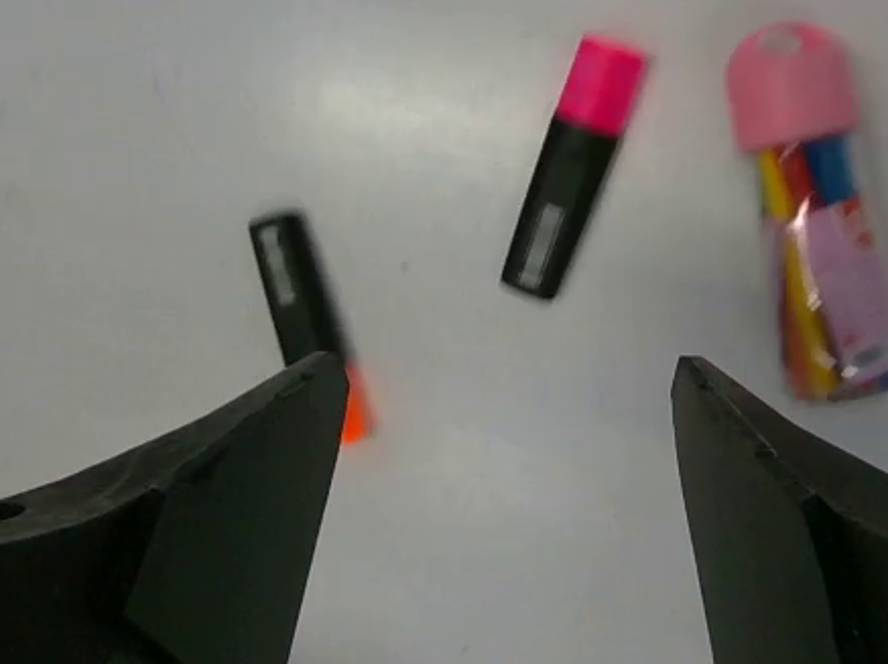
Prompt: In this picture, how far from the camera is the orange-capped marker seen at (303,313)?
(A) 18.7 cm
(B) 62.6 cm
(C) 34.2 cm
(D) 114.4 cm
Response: (C) 34.2 cm

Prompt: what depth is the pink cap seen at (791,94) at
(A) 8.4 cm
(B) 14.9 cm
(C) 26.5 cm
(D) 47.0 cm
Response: (C) 26.5 cm

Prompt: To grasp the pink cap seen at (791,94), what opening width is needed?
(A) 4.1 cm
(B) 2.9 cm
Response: (A) 4.1 cm

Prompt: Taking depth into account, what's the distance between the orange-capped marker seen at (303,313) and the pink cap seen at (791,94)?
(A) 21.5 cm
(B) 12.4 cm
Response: (A) 21.5 cm

